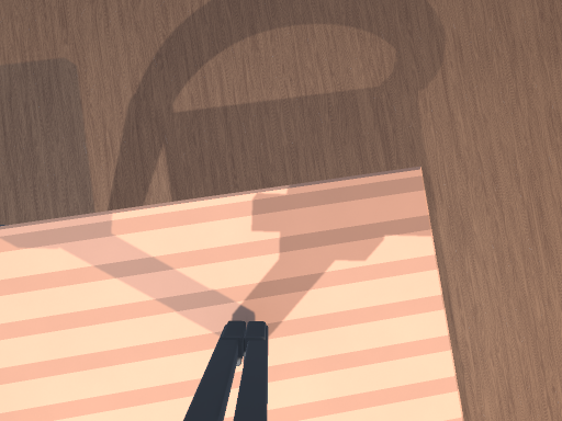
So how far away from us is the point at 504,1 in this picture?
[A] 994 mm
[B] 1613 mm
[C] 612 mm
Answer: A
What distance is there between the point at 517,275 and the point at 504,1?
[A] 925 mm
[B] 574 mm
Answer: A
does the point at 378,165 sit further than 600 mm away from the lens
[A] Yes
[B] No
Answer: A
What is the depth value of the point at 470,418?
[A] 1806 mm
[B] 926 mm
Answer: B
